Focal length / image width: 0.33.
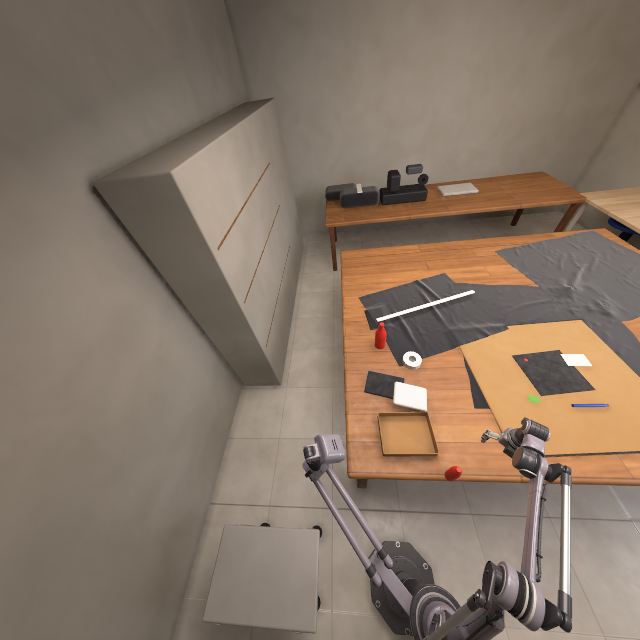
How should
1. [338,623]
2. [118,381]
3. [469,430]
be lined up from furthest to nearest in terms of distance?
[338,623]
[469,430]
[118,381]

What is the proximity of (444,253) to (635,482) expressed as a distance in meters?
1.80

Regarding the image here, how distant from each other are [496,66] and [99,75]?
3777 millimetres

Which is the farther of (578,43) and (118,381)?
(578,43)

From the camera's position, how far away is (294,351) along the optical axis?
257.1 cm

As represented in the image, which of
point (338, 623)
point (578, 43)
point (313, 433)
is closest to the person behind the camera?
point (338, 623)

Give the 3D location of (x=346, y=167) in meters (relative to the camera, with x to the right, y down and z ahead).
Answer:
(0.384, -2.207, 3.447)

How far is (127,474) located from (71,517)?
23.1 cm

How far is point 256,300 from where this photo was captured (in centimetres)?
178.7

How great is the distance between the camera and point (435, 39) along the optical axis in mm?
2533

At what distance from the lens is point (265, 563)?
1117 mm

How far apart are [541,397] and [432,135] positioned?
134.36 inches

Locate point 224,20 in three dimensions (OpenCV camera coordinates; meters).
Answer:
(-0.958, -3.005, 2.389)

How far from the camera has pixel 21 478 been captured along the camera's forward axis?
770 mm

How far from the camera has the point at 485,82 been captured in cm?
275.5

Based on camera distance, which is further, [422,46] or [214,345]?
[422,46]

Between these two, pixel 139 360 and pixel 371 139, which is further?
pixel 371 139

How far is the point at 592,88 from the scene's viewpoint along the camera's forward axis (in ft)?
9.04

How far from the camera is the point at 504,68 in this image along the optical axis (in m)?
2.67

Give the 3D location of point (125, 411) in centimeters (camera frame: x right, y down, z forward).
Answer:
(-92.6, 43.6, 113.4)

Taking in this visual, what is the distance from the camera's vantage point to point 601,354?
1.39 meters

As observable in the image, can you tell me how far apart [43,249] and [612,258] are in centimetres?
351.7

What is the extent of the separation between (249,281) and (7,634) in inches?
63.63
